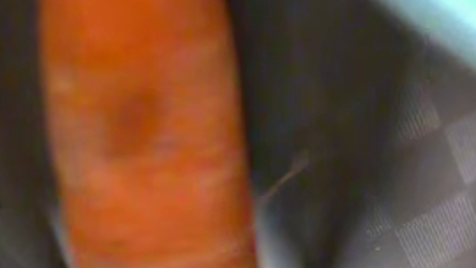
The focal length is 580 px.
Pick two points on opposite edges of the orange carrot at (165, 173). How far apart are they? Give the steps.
Physical size ≈ 2.3 cm
Opposite edges: (60, 185), (246, 164)
Size in the image = sqrt((246 - 60)^2 + (185 - 164)^2) = 187 px
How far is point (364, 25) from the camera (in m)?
0.074
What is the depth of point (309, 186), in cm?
8.5
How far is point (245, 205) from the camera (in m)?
0.075
